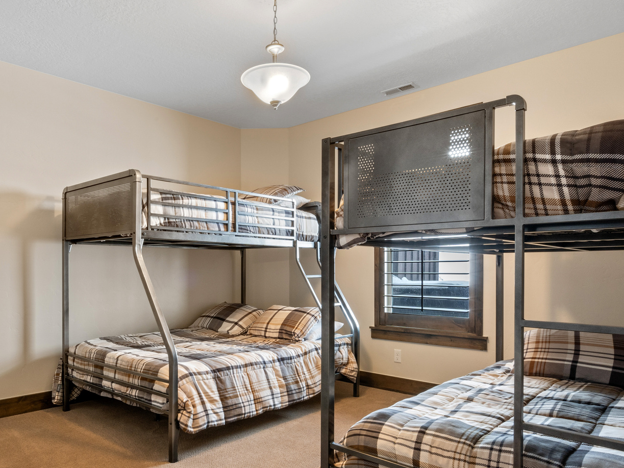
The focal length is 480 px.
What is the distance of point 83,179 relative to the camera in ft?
12.0

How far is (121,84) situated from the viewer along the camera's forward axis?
373 cm

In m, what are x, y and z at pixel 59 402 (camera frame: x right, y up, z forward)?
(-1.87, -1.24, 3.28)

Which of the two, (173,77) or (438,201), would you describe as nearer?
(438,201)

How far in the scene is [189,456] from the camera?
2.53m

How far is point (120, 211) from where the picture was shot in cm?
285

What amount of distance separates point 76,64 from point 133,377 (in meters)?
2.23

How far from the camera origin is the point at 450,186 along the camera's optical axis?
4.95 ft

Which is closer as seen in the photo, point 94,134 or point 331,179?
point 331,179

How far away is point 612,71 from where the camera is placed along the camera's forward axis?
3.36m

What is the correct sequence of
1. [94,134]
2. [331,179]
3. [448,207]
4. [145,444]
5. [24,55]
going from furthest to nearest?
[94,134] → [24,55] → [145,444] → [331,179] → [448,207]

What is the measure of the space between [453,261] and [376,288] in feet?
2.30

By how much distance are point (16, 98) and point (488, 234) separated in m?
3.27

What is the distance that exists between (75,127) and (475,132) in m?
3.19

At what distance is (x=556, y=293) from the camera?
3.41 meters

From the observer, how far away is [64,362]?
3.29 meters

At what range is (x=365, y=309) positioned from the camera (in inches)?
170

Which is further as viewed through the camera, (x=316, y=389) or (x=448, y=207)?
(x=316, y=389)

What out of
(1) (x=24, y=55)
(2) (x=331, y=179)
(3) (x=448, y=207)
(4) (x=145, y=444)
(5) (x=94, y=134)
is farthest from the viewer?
(5) (x=94, y=134)

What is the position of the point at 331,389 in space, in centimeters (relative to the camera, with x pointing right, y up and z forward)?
(7, -56, 173)

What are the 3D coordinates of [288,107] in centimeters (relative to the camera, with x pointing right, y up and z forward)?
(-24, 112, 440)

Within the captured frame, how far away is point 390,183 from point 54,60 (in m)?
2.81

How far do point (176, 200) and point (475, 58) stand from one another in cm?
228
